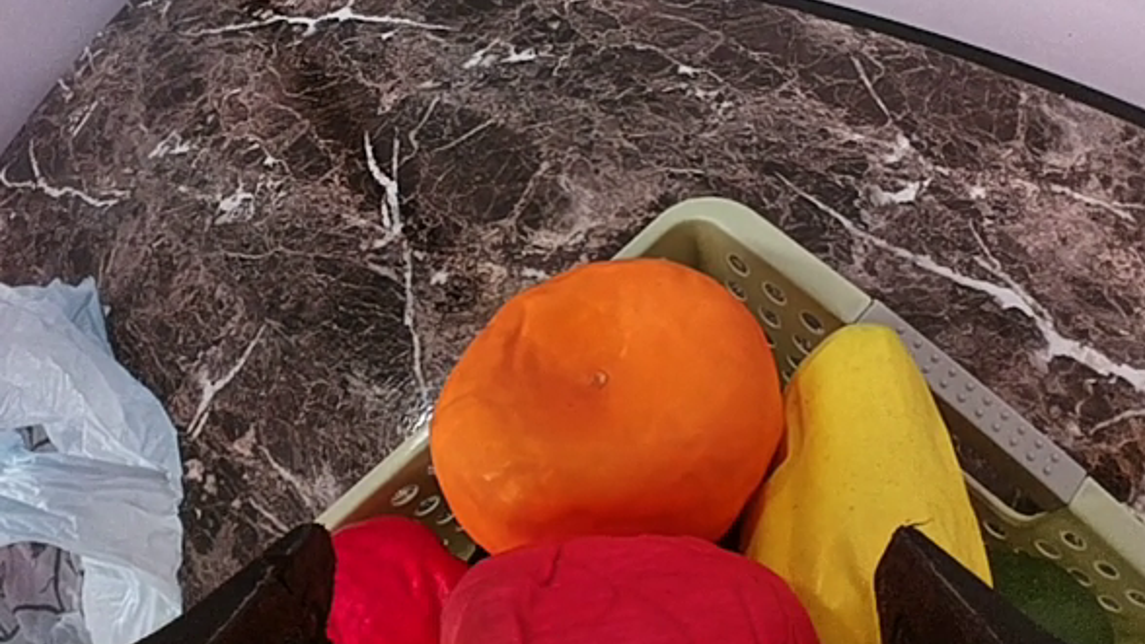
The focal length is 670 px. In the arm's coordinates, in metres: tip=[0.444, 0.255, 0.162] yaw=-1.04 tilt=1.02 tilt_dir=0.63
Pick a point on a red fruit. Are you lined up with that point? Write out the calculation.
Red fruit: at (396, 574)
Where the gripper would land if lowered straight down: (608, 572)
Gap right in the image ≈ -0.057 m
Gap up in the image ≈ 0.000 m
Image right, in the arm's axes = (cos(yaw), sin(yaw)) = (cos(-1.04), sin(-1.04)) = (0.506, -0.862)
Image up, in the arm's axes = (-sin(yaw), cos(yaw)) = (0.862, 0.506)
Move = gap right × image right + gap up × image up = -0.057 × (0.506, -0.862) + 0.000 × (0.862, 0.506) = (-0.029, 0.049) m
Goal = tip + move = (0.444, 0.255) + (-0.029, 0.049) = (0.415, 0.304) m
Length of the move = √((-0.029)² + 0.049²) = 0.057 m
Lined up (within 0.02 m)? 0.057 ≥ 0.02, so no
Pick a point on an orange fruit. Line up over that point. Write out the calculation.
Orange fruit: at (612, 407)
Where the gripper would land if lowered straight down: (608, 572)
Gap right in the image ≈ -0.003 m
Gap up in the image ≈ 0.035 m
Image right, in the arm's axes = (cos(yaw), sin(yaw)) = (cos(-1.04), sin(-1.04)) = (0.506, -0.862)
Image up, in the arm's axes = (-sin(yaw), cos(yaw)) = (0.862, 0.506)
Move = gap right × image right + gap up × image up = -0.003 × (0.506, -0.862) + 0.035 × (0.862, 0.506) = (0.029, 0.020) m
Goal = tip + move = (0.444, 0.255) + (0.029, 0.020) = (0.473, 0.275) m
Length of the move = √(0.029² + 0.020²) = 0.035 m
Lined up to begin with (within 0.02 m)? 0.035 ≥ 0.02, so no
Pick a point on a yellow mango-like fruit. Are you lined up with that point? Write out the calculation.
Yellow mango-like fruit: at (867, 467)
Where the gripper would land if lowered straight down: (608, 572)
Gap right in the image ≈ 0.049 m
Gap up in the image ≈ 0.020 m
Image right, in the arm's axes = (cos(yaw), sin(yaw)) = (cos(-1.04), sin(-1.04)) = (0.506, -0.862)
Image up, in the arm's axes = (-sin(yaw), cos(yaw)) = (0.862, 0.506)
Move = gap right × image right + gap up × image up = 0.049 × (0.506, -0.862) + 0.020 × (0.862, 0.506) = (0.042, -0.032) m
Goal = tip + move = (0.444, 0.255) + (0.042, -0.032) = (0.486, 0.223) m
Length of the move = √(0.042² + (-0.032)²) = 0.053 m
Lined up (within 0.02 m)? 0.053 ≥ 0.02, so no
